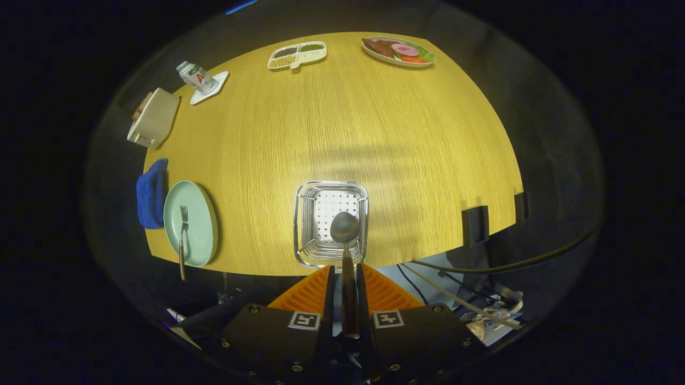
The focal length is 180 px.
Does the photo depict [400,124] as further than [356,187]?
Yes

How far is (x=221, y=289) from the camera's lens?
0.55m

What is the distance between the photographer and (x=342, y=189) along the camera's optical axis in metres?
0.26

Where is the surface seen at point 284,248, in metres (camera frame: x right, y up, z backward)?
(-0.103, -0.096, -0.274)

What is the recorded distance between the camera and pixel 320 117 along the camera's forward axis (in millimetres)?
289

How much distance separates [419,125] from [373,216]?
0.702ft

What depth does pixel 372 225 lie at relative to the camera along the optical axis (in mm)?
277

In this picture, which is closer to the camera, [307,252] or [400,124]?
[307,252]

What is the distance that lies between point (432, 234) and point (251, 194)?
1.076 ft

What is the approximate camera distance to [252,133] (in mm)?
287

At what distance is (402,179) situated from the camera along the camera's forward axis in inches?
11.03

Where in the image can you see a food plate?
(398,51)

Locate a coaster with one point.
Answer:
(219, 78)

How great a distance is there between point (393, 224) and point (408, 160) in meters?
0.13

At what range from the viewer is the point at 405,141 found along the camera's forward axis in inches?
11.18

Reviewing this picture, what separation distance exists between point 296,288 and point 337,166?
0.743ft

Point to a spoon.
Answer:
[344,227]

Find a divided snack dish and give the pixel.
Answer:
[297,54]

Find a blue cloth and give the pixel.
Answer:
(151, 193)

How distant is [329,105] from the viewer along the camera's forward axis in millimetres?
291

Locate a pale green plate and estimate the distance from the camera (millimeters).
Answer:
(199, 243), 267 millimeters

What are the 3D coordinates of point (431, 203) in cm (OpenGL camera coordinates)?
(14.6, -0.8, -27.7)

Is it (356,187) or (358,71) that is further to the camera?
(358,71)
